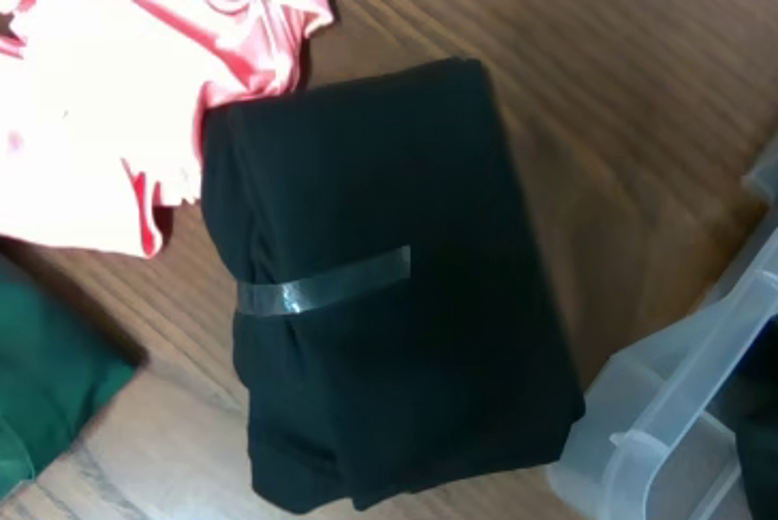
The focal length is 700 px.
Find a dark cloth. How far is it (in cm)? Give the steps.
Position in the image: (413, 386)
Edges: (344, 84), (427, 486)
Apparent size = sqrt((427 - 344)**2 + (486 - 84)**2) = 410 px
Actual size ~ 16.4 cm
Distance from the camera = focal length * actual size / apparent size = 700 * 16.4 / 410 = 28.0 cm
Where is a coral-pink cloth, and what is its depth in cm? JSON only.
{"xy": [67, 108], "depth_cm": 29.4}
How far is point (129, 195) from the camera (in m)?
0.291
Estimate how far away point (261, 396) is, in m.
0.284
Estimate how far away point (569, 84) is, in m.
0.330
